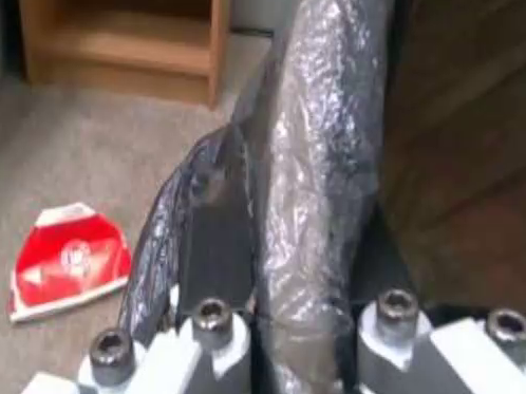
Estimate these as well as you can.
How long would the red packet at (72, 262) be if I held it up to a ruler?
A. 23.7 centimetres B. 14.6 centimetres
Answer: B.
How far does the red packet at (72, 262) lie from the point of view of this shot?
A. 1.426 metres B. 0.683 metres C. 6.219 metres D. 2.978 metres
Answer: B.
